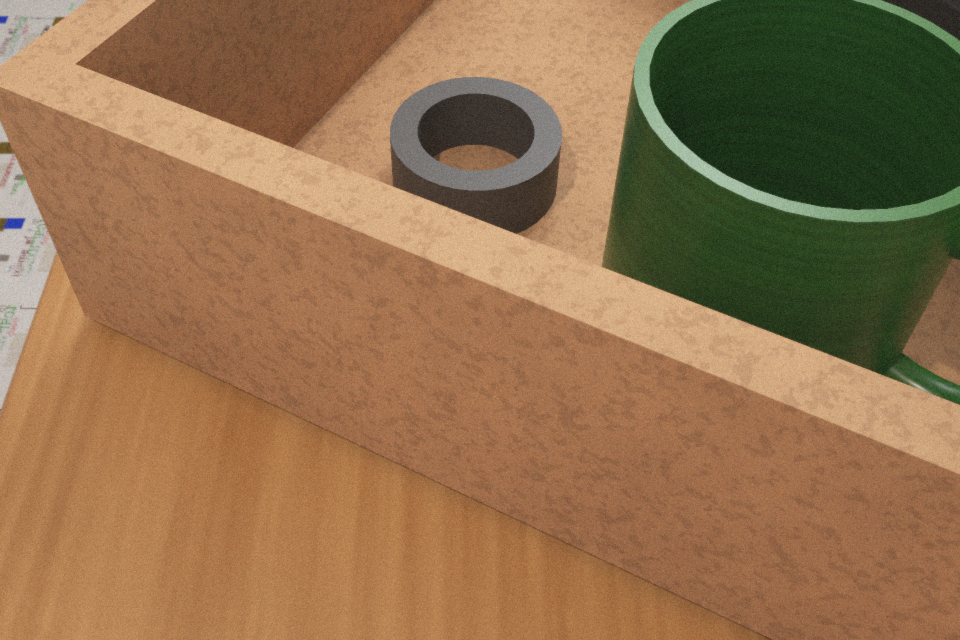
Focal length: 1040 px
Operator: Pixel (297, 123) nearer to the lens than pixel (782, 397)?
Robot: Nope
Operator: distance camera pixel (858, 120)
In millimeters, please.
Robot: 240 millimetres
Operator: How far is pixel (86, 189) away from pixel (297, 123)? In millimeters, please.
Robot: 92 millimetres
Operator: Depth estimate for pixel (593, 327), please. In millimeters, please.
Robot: 173 millimetres
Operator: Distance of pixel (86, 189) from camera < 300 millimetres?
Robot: Yep
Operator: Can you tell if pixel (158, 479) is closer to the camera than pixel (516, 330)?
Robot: Nope
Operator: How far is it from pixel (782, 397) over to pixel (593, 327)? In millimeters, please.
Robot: 32 millimetres
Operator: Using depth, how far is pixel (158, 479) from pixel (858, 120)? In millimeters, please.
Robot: 182 millimetres
